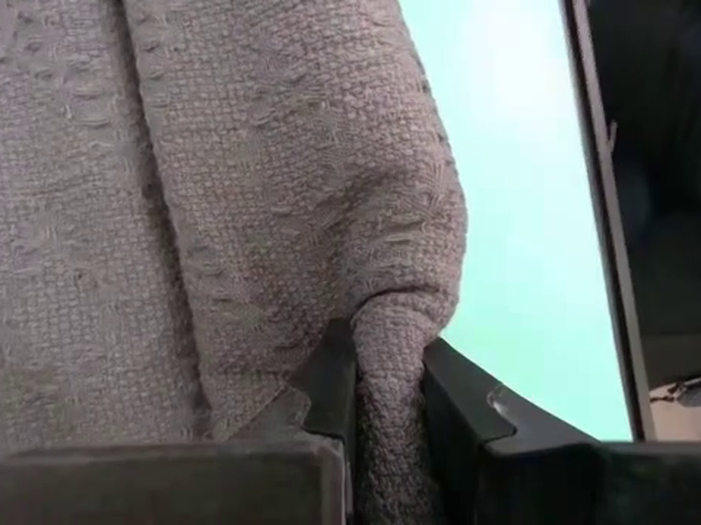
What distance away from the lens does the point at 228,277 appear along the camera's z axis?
10.4 centimetres

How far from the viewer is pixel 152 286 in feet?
0.355

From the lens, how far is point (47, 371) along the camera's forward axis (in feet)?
0.326

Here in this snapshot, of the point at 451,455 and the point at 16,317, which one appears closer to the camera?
the point at 451,455

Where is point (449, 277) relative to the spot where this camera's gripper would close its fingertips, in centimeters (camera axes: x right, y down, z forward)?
(1.2, -1.7, -1.9)

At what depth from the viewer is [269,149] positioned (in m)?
0.104

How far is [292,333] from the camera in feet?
0.344

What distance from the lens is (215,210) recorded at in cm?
10.5

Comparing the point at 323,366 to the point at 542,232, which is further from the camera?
the point at 542,232

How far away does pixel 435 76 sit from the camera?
168 millimetres

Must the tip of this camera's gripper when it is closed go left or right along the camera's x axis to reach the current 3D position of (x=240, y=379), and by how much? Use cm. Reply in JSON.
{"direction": "left", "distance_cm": 3.2}

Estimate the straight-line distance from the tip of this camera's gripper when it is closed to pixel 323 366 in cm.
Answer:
3.0

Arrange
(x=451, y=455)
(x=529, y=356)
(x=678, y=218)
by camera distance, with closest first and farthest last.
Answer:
(x=451, y=455), (x=529, y=356), (x=678, y=218)

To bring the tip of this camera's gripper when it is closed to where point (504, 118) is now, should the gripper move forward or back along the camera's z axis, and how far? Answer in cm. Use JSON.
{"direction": "forward", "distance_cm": 7.1}

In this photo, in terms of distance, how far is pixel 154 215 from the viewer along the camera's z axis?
0.111 metres

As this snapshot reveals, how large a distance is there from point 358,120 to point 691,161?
27.74 inches

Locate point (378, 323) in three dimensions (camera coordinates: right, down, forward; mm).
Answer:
(5, 11, 85)

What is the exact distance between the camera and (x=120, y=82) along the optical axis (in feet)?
0.368

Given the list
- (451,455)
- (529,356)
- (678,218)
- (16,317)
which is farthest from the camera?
(678,218)

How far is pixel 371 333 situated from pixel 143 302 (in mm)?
56

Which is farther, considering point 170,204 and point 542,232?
point 542,232

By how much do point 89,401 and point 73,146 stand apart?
0.059 m

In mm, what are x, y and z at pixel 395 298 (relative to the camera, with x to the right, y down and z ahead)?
(8, 7, 88)

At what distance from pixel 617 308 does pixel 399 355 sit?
0.474 ft

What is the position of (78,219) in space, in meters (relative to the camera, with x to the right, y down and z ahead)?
(-0.063, -0.010, 0.107)

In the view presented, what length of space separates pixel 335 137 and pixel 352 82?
1.2cm

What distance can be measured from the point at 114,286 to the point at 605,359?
179 millimetres
